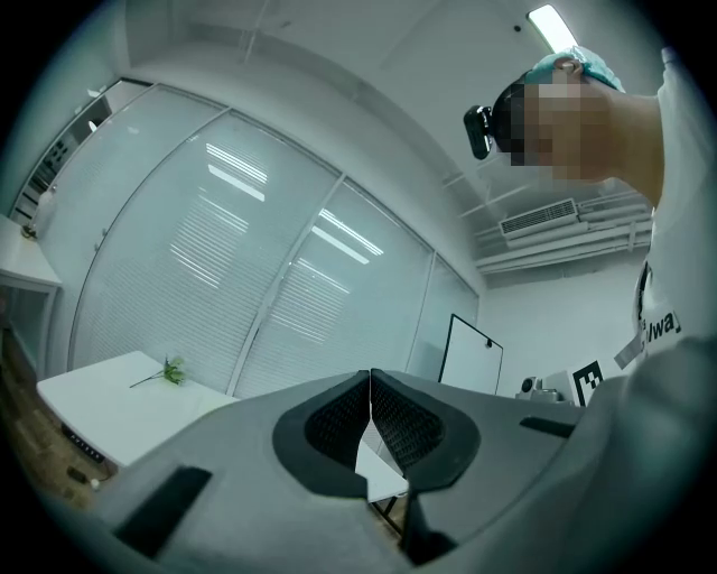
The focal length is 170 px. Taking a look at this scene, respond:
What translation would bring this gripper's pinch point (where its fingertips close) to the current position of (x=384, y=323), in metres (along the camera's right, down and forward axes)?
(0.163, 0.212, 1.075)

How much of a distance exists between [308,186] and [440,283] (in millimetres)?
1434

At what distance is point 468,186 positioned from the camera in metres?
1.840

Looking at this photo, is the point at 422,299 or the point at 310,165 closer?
the point at 310,165

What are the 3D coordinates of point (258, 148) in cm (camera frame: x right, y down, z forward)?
(-69.6, -93.6, 85.2)

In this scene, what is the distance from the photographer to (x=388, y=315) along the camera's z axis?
47.64 inches

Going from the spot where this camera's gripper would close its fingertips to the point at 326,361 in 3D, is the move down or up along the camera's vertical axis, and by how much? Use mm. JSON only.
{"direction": "down", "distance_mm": 392}

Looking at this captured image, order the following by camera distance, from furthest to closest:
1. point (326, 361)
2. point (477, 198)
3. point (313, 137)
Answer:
point (477, 198) → point (313, 137) → point (326, 361)

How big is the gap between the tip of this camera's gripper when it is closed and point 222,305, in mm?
916

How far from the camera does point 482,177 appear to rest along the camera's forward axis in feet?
5.020

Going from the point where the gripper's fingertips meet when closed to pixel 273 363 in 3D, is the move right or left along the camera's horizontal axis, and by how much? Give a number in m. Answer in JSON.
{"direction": "left", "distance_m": 0.469}

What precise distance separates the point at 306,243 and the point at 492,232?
2.407m

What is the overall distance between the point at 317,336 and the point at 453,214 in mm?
2082

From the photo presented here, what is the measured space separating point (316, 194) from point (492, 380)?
2385 millimetres

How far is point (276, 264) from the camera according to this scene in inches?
34.21

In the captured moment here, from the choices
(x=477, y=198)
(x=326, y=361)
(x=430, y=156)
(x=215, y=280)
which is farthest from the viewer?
(x=477, y=198)

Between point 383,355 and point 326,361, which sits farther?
point 383,355

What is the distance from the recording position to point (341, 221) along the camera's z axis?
3.685 feet

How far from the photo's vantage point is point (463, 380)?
113.1 cm

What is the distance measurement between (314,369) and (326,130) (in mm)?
1792

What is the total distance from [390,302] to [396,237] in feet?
1.811

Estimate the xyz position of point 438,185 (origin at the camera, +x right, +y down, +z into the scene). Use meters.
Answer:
(0.974, -1.266, 1.829)

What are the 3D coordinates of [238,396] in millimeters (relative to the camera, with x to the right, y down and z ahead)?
(-632, 568, 667)

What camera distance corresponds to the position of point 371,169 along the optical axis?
129.0cm

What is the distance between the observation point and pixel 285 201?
929 mm

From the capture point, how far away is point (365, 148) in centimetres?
129.4

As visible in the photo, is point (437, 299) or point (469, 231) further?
point (469, 231)
